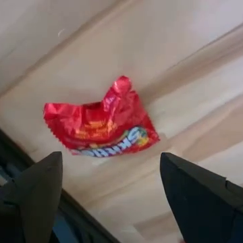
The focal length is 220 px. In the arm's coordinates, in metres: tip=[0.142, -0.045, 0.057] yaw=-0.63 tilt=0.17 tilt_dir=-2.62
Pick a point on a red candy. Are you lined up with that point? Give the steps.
Red candy: pixel (100, 125)
Where the gripper would land: (112, 119)
Error right in the image ≈ -0.008 m
Error up in the image ≈ -0.004 m
Image right, in the arm's axes = (cos(yaw), sin(yaw)) = (cos(-0.63), sin(-0.63)) = (0.808, -0.589)
Image up, in the arm's axes = (-sin(yaw), cos(yaw)) = (0.589, 0.808)
Move = error right · image right + error up · image up = -0.008 · (0.808, -0.589) + (-0.004) · (0.589, 0.808) = (-0.009, 0.001) m
Goal = tip + move = (0.142, -0.045) + (-0.009, 0.001) = (0.133, -0.044) m
Length of the move = √((-0.009)² + 0.001²) = 0.009 m
Lined up (within 0.02 m)? 0.009 < 0.02, so yes
